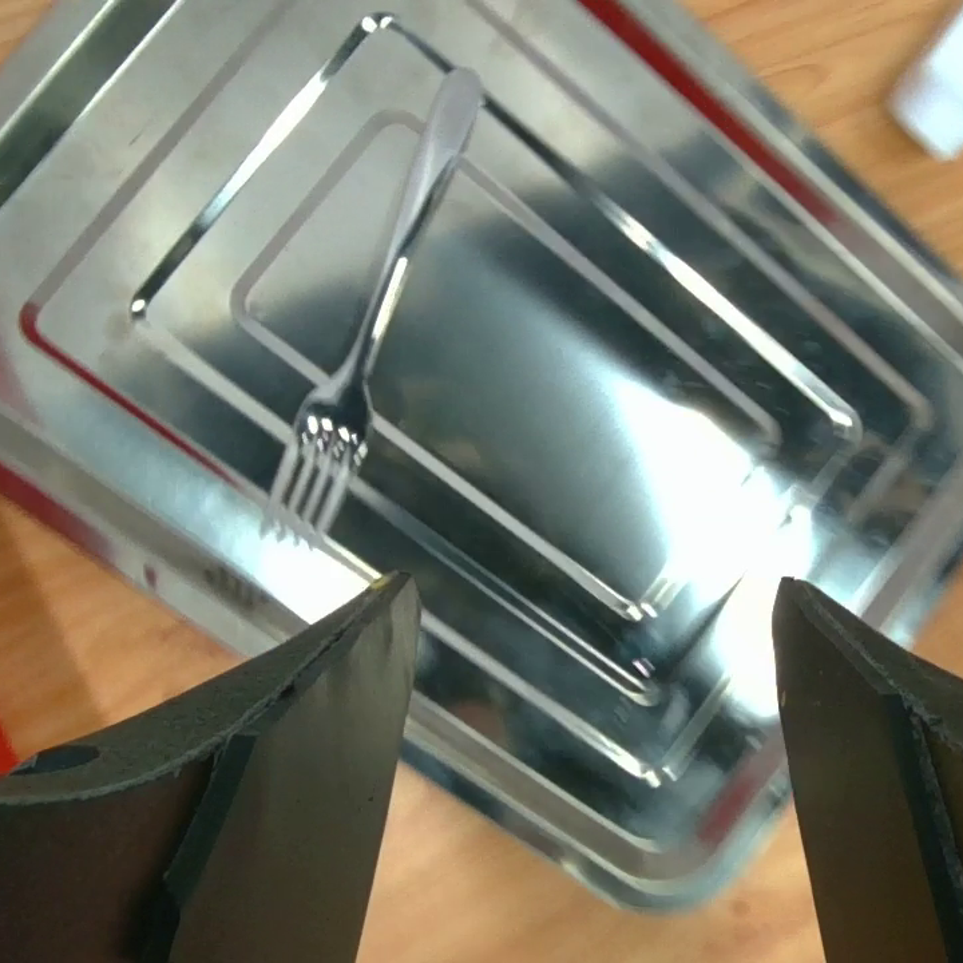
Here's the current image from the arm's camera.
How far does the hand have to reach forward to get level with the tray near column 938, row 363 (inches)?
about 6.7 in

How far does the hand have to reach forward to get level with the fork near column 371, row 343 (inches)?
about 5.6 in

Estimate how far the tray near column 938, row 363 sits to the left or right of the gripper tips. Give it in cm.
right: 12.9 cm

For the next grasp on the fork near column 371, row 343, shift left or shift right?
left

